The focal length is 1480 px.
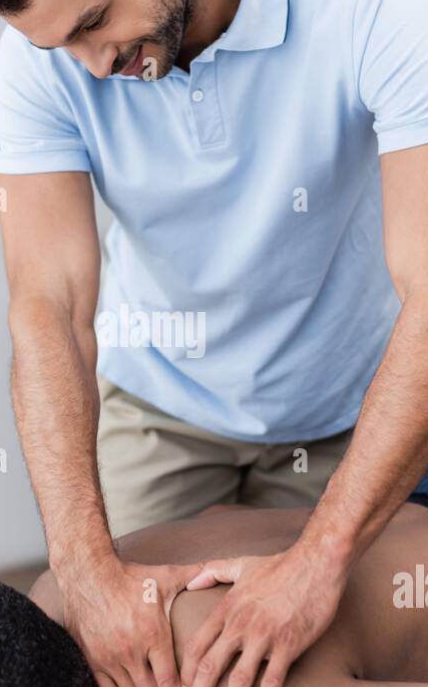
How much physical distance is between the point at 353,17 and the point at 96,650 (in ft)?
2.44

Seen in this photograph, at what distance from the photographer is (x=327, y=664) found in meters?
1.35

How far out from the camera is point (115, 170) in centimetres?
177

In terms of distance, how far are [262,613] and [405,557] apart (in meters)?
0.24

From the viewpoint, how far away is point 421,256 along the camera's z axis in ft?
5.02

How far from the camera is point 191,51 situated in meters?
1.68

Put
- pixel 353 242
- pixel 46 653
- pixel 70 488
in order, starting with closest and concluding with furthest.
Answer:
pixel 46 653
pixel 70 488
pixel 353 242

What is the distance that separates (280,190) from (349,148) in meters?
0.09

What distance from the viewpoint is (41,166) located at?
1776 mm

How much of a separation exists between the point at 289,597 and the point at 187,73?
0.64m

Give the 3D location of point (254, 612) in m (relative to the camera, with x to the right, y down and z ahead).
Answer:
(0.04, 0.24, 1.32)

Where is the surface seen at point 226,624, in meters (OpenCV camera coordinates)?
(0.01, 0.25, 1.33)

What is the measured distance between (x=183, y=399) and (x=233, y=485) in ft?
0.45

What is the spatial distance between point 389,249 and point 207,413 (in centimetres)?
43

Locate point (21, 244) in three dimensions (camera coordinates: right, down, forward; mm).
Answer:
(-232, -120, 1786)

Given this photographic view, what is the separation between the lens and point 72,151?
177 cm

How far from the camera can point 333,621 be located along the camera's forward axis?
141cm

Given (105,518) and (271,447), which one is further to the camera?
(271,447)

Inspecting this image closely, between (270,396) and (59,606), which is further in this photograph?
(270,396)

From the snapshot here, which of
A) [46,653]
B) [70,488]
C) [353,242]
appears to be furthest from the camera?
[353,242]

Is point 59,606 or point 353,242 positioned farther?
point 353,242

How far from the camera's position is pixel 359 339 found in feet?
6.21

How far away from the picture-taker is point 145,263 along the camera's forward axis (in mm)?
1888
